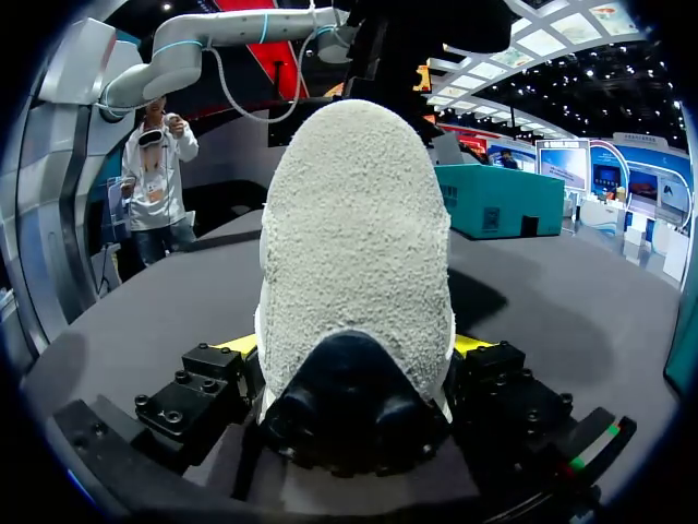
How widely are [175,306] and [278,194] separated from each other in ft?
0.726

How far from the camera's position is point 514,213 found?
378mm

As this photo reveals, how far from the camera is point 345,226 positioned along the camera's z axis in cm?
7.3

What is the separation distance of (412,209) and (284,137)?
9.391 feet

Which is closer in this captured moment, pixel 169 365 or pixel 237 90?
pixel 169 365

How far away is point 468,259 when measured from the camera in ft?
0.998

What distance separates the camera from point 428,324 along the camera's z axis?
72mm

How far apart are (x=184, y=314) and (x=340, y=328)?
20.4cm

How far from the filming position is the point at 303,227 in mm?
75

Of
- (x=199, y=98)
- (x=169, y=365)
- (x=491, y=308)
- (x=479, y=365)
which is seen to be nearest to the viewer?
(x=479, y=365)

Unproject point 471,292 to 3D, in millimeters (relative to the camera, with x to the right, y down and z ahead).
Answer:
(121, 42, 214)

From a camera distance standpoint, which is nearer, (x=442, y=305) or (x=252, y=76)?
(x=442, y=305)

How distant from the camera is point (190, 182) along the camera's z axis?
2.330 meters

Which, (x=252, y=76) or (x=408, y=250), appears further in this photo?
(x=252, y=76)

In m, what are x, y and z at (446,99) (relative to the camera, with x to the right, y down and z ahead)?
(2.612, -4.267, 5.144)

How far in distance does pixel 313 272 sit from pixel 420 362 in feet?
0.154

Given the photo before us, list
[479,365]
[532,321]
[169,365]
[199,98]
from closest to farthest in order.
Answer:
[479,365]
[169,365]
[532,321]
[199,98]

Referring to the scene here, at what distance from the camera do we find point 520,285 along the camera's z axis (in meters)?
0.214

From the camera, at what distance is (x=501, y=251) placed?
0.325 meters

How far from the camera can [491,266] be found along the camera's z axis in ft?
0.887

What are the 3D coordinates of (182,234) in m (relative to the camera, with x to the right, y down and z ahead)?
(-0.985, -0.098, 1.065)

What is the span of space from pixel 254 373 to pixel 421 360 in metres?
0.068

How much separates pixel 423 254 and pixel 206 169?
3099mm
